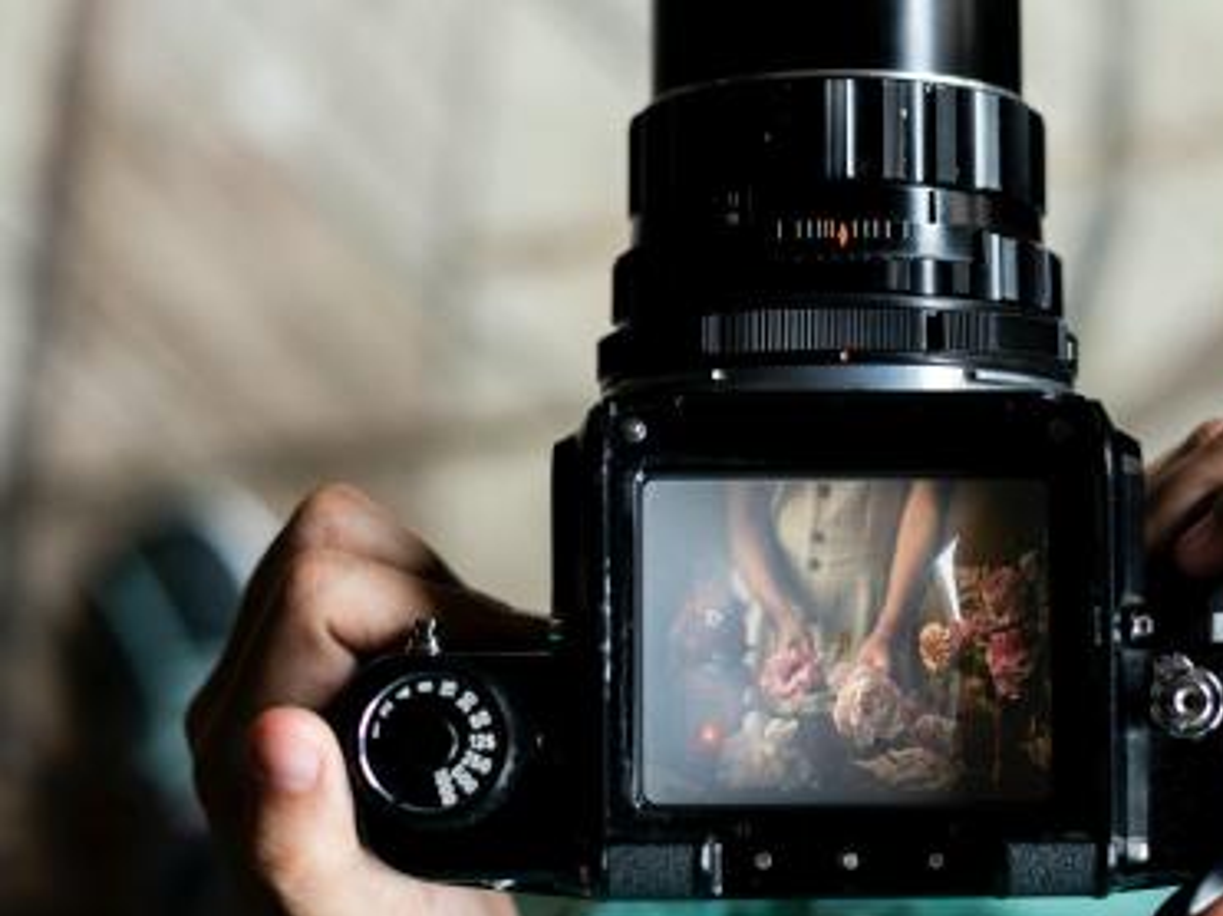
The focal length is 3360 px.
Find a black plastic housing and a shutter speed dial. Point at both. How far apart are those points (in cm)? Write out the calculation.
Black plastic housing: pixel (835, 855), depth ≈ 60.0 cm
Shutter speed dial: pixel (433, 746), depth ≈ 60.7 cm
Gap in the image plane ≈ 7.5 cm
Depth gap = 60.7 − 60.0 = 0.7 cm
Straight-line distance = √(gap in the image plane² + depth gap²) = √(7.5² + 0.7²) = 7.5 cm
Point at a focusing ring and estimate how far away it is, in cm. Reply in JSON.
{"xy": [835, 140], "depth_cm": 62.3}
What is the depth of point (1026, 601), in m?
0.603
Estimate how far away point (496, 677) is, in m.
0.608
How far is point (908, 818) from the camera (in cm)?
60.4
